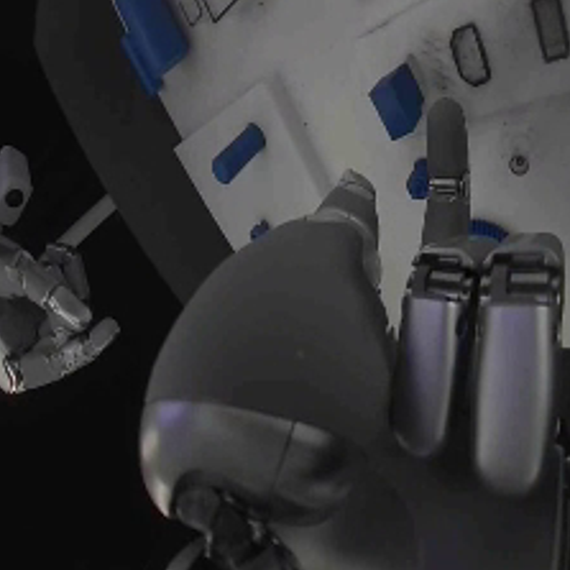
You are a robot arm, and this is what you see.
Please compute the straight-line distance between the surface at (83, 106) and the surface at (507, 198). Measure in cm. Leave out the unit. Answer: 55.1
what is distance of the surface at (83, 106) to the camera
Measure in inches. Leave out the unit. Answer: 18.1
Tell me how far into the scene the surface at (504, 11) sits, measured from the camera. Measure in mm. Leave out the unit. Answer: 97
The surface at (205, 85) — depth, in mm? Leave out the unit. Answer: 250
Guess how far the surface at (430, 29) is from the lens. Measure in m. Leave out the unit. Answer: 0.121
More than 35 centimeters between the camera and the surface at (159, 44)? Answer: no
